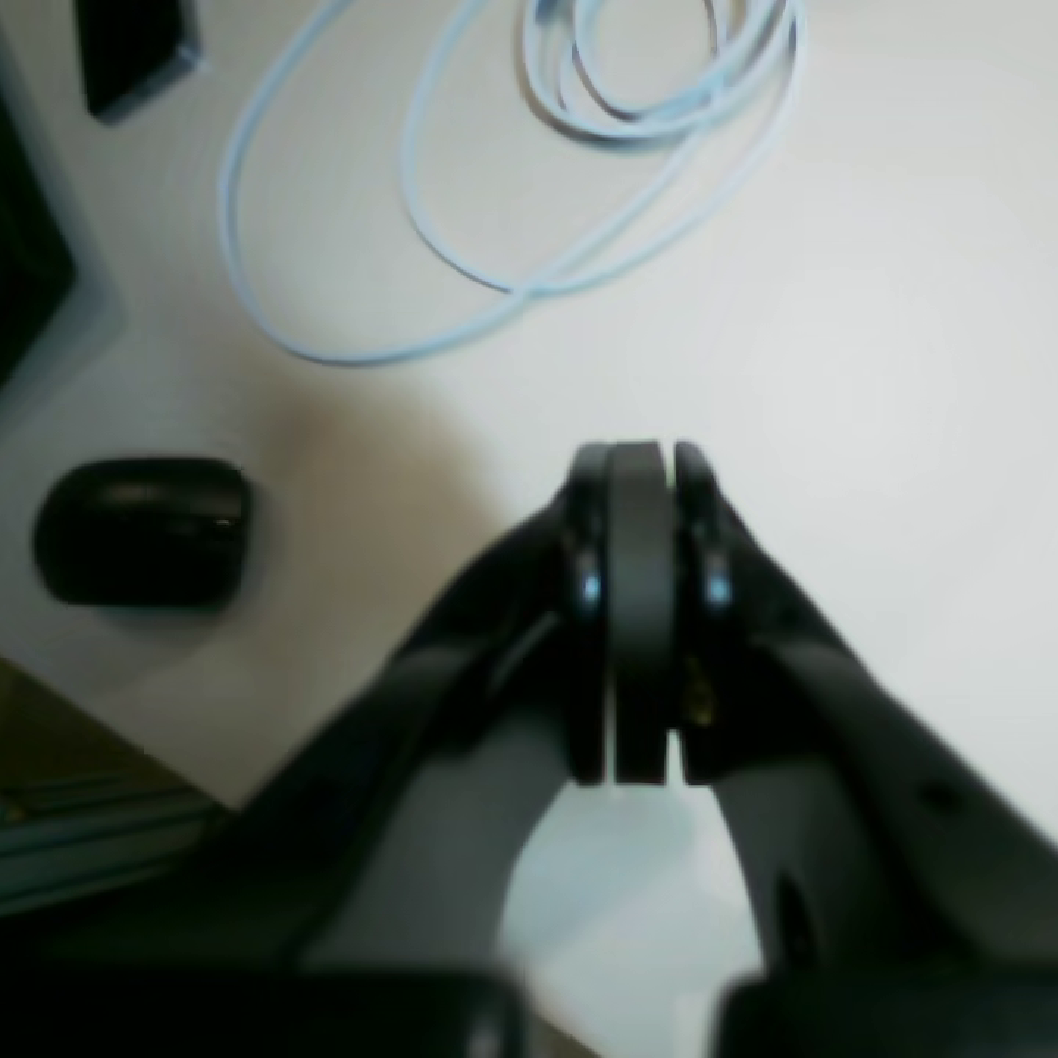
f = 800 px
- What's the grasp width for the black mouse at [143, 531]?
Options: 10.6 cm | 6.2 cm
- 6.2 cm
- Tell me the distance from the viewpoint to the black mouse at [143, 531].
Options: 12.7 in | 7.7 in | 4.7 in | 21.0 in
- 12.7 in
